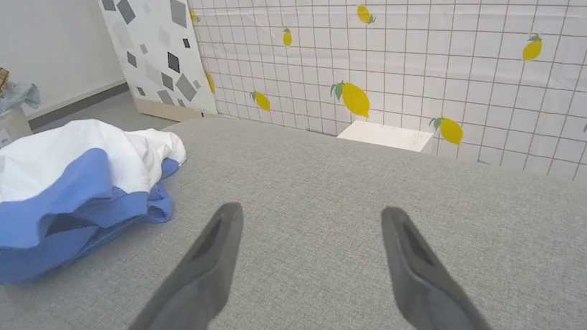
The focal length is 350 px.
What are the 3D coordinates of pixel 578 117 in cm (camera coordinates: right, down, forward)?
(56.5, -9.6, 68.6)

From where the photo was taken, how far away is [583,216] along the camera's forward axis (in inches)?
10.41

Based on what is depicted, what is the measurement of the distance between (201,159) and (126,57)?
1.32 meters

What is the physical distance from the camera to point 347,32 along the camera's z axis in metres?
0.89

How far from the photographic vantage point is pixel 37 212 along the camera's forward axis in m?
0.26

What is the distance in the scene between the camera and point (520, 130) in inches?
29.99

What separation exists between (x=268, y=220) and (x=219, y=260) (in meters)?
0.22

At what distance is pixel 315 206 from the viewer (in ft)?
1.01

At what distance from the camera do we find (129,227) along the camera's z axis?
0.32 meters

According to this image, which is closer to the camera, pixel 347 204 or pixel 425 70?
pixel 347 204

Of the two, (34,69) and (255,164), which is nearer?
(255,164)

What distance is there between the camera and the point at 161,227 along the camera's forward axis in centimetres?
31.0

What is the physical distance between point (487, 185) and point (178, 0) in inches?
45.13

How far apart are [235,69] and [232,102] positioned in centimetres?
13.3

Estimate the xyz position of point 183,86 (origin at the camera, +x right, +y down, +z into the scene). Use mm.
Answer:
(-420, -301, 1377)

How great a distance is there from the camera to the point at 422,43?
2.619 feet

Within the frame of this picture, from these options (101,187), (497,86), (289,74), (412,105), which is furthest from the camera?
(289,74)

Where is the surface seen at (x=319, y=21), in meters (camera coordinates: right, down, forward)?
(0.068, -0.367, 0.919)

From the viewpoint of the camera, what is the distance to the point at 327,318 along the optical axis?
20.9cm

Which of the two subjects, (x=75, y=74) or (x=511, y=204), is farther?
(x=75, y=74)

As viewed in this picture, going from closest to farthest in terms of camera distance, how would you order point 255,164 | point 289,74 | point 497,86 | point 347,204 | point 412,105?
point 347,204, point 255,164, point 497,86, point 412,105, point 289,74

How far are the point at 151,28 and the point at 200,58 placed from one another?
0.24 metres

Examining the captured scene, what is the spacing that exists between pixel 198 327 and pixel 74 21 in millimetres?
2117
